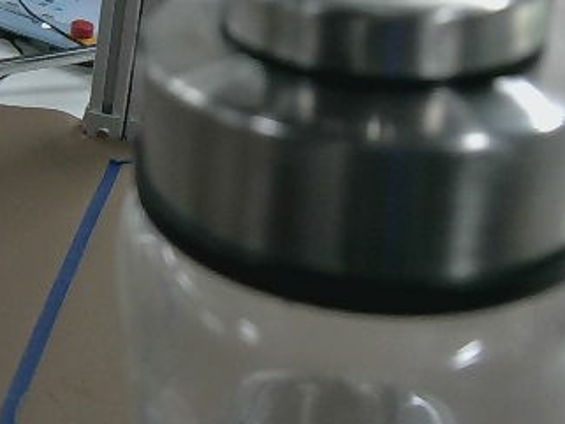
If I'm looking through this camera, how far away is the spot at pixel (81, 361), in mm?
467
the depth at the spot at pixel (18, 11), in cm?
103.2
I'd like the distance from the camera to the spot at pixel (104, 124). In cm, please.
65.4
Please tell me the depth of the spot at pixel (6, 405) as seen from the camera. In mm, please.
430
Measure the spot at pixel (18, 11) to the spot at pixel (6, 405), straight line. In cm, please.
72.9
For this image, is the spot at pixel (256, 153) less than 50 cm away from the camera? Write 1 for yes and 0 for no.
1
